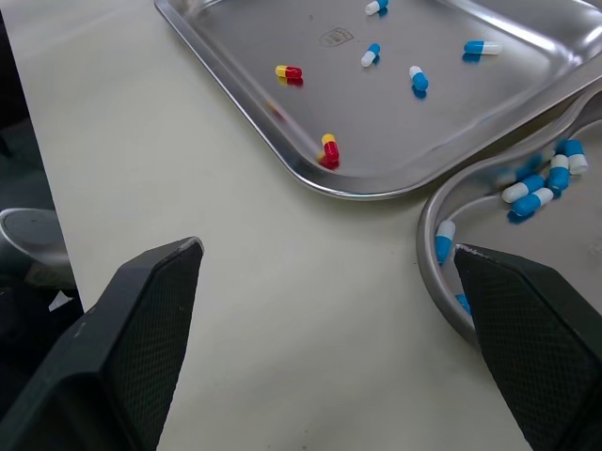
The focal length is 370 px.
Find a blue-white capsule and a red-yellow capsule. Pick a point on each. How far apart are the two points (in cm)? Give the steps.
Blue-white capsule: at (480, 47), depth ≈ 23.2 cm
Red-yellow capsule: at (283, 70), depth ≈ 24.7 cm
Offset in the image plane ≈ 12.7 cm
Depth offset = 24.7 - 23.2 = 1.5 cm
Distance = √(offset in the image plane² + depth offset²) = √(12.7² + 1.5²) = 12.8 cm
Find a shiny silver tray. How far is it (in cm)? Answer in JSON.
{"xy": [400, 138], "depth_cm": 21.0}
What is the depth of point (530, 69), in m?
0.223
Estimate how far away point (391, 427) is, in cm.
13.2
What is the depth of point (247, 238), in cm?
18.9
